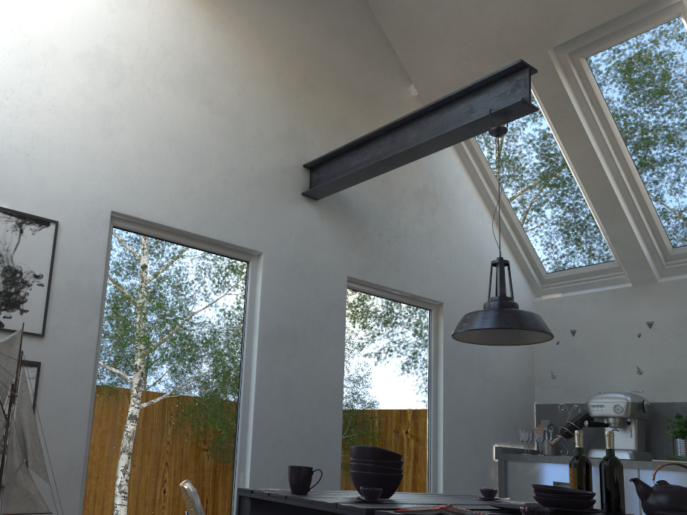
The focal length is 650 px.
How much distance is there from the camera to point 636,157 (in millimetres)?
4889

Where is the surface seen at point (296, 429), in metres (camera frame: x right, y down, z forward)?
(-0.29, 1.04, 3.84)

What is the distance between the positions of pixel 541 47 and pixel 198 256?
2.68 m

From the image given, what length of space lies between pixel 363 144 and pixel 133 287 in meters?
1.61

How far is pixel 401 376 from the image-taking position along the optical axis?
4664 millimetres

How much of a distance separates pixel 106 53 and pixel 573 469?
10.1 ft

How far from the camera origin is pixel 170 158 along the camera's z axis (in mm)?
3624

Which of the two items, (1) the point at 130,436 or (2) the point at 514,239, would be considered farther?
(2) the point at 514,239

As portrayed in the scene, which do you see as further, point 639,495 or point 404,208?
point 404,208

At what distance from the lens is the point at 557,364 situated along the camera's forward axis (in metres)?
5.53

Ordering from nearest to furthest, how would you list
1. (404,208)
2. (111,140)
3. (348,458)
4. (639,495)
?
(639,495) → (111,140) → (348,458) → (404,208)

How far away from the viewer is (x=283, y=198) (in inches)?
163

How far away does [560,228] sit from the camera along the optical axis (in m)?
5.52

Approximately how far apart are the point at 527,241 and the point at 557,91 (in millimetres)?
1404

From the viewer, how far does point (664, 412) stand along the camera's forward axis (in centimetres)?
485

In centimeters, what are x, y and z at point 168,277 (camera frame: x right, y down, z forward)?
(-98, 11, 356)

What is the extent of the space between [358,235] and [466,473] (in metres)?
1.93

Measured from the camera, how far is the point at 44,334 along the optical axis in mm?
2923

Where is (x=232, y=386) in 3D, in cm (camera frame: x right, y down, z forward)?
(-65, 75, 370)

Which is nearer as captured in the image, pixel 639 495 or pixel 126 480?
pixel 639 495

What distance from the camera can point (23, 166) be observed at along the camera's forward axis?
9.97ft

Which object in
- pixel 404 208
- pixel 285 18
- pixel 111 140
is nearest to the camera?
pixel 111 140

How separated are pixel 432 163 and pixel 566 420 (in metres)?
2.19
